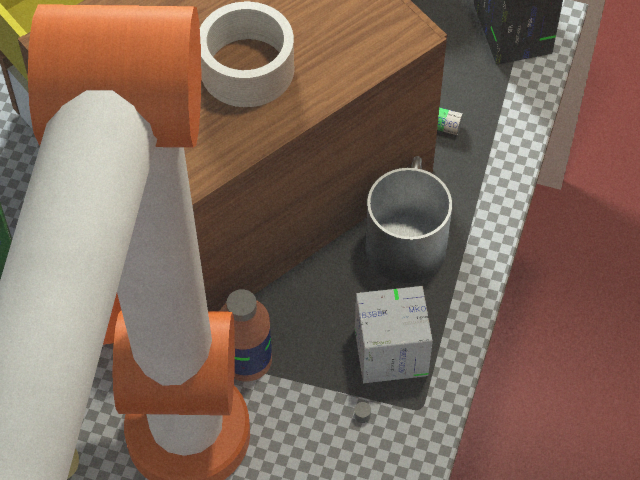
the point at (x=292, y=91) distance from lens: 1.58 m
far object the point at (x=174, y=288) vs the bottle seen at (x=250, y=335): the bottle seen at (x=250, y=335)
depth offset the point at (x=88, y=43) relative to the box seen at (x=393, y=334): -0.57 m
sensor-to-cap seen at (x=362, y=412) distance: 1.65 m
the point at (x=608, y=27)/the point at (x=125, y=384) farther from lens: the point at (x=608, y=27)
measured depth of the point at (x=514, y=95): 1.88 m
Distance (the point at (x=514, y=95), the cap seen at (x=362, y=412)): 0.46 m
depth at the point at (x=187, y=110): 1.05 m
